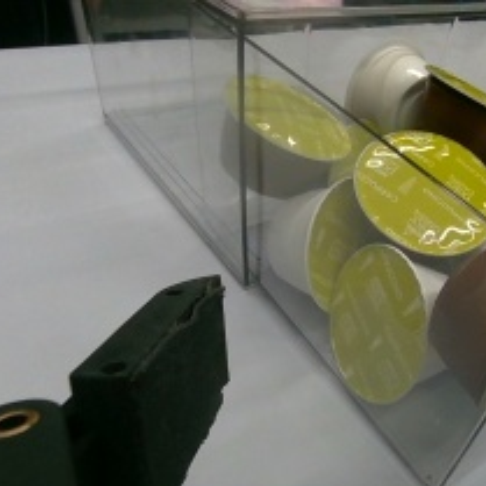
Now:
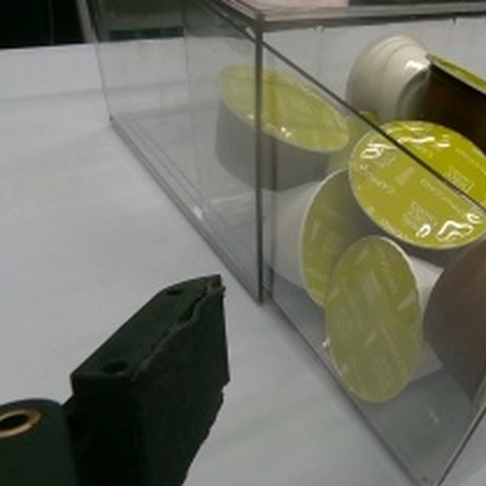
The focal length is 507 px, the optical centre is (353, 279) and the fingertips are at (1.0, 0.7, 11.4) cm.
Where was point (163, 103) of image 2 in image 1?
[156, 101]
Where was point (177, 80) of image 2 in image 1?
[170, 79]
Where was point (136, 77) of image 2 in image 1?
[129, 77]
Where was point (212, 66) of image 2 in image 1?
[204, 66]
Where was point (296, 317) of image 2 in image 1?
[297, 318]
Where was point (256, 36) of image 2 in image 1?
[239, 33]
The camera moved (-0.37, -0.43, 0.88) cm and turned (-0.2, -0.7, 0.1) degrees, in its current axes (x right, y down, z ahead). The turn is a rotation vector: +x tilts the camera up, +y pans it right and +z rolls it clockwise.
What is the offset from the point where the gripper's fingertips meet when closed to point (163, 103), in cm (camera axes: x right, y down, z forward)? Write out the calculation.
Match in image 1: (156, 101)
Lens distortion: small
Corrected for the turn = (156, 101) rotated by (0.2, 0.7, -0.1) degrees = (163, 100)
Disparity in y = 100 - 103 = -3 px, too small to triangulate
Estimated depth ≈ 22.3 cm
Right of the camera = (x - centre x) × depth / focal length = (163 - 353) × 22.3 / 507 = -8.4 cm
Down from the camera = (y - centre y) × depth / focal length = (103 - 279) × 22.3 / 507 = -7.7 cm
Offset = (right, down, depth) - fingertips = (-8.4, -7.7, 22.3) - (1.0, 0.7, 11.4) = (-9.4, -8.4, 10.9) cm
Is that point where the fingertips would close? no
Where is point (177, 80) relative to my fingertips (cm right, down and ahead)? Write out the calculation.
Match in image 1: (170, 79)
Lens distortion: small
Corrected for the turn = (170, 79) rotated by (0.2, 0.7, -0.1) degrees = (176, 78)
Disparity in y = 78 - 80 = -2 px, too small to triangulate
Estimated depth ≈ 20.1 cm
Right of the camera = (x - centre x) × depth / focal length = (177 - 353) × 20.1 / 507 = -7.0 cm
Down from the camera = (y - centre y) × depth / focal length = (80 - 279) × 20.1 / 507 = -7.9 cm
Offset = (right, down, depth) - fingertips = (-7.0, -7.9, 20.1) - (1.0, 0.7, 11.4) = (-8.0, -8.6, 8.7) cm
Is that point where the fingertips would close? no
